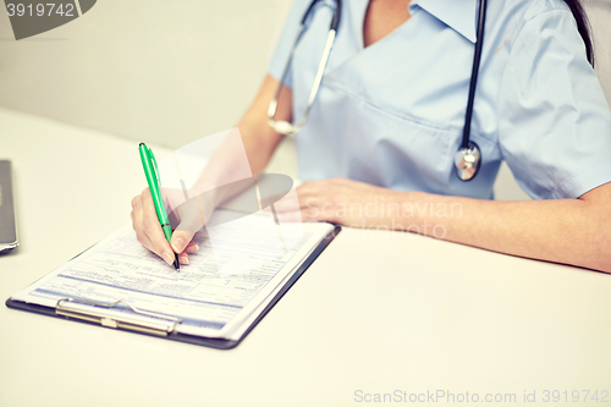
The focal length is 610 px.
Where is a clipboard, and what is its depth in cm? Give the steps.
Position in the image: (170, 320)
Edge pixels: (6, 306), (339, 232)
Size in the image = √((339 - 6)² + (306 - 232)²) = 341 px
Real size ≈ 31.2 cm
Distance from the camera = focal length · real size / size in the image = 610 · 31.2 / 341 = 55.8 cm
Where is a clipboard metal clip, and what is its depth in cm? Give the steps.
Position in the image: (117, 319)
Edge pixels: (56, 306), (175, 326)
Size in the image = √((175 - 56)² + (326 - 306)²) = 121 px
Real size ≈ 11.0 cm
Distance from the camera = focal length · real size / size in the image = 610 · 11.0 / 121 = 55.5 cm
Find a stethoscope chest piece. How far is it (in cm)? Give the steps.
Position in the image: (467, 161)
Edge pixels: (463, 180), (472, 142)
Size in the image = √((472 - 463)² + (180 - 142)²) = 39 px
Real size ≈ 5.1 cm
Distance from the camera = focal length · real size / size in the image = 610 · 5.1 / 39 = 79.8 cm
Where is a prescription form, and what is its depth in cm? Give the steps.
Position in the image: (198, 284)
Edge pixels: (12, 298), (332, 227)
Size in the image = √((332 - 12)² + (298 - 227)²) = 328 px
Real size ≈ 33.8 cm
Distance from the camera = focal length · real size / size in the image = 610 · 33.8 / 328 = 62.9 cm
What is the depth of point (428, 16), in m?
0.85
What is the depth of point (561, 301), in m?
0.62
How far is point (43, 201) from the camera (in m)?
0.84
